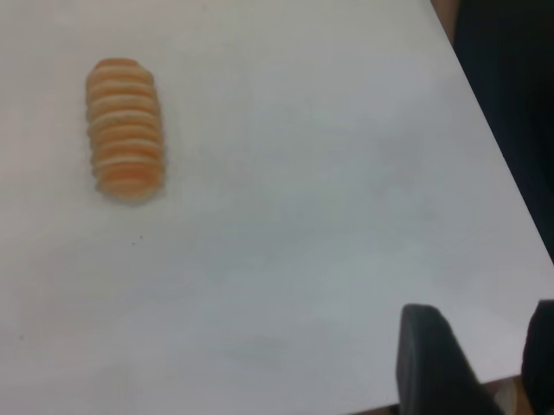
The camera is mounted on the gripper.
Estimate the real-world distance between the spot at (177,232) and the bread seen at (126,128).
Around 9.9 cm.

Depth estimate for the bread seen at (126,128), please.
Around 45.4 cm.

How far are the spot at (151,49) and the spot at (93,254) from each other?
Around 22.8 cm.

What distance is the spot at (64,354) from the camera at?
Around 41.0 cm.

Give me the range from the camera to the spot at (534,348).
Around 12.4 cm.

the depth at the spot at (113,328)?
Around 41.8 cm.

